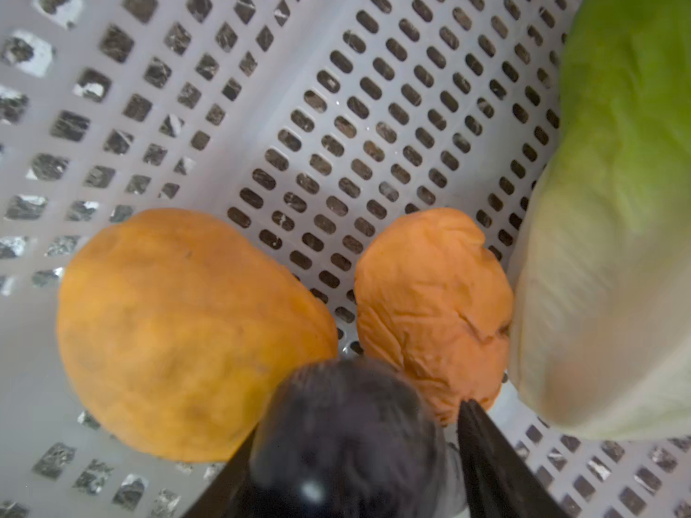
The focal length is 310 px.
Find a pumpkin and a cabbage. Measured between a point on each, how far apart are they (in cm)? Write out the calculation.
Pumpkin: at (435, 298), depth ≈ 10.1 cm
Cabbage: at (667, 257), depth ≈ 8.6 cm
Gap across the image ≈ 6.2 cm
Depth gap = 10.1 − 8.6 = 1.5 cm
Total distance = √(gap across the image² + depth gap²) = √(6.2² + 1.5²) = 6.4 cm
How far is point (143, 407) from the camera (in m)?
0.080
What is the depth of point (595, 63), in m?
0.099
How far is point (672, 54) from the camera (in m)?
0.083
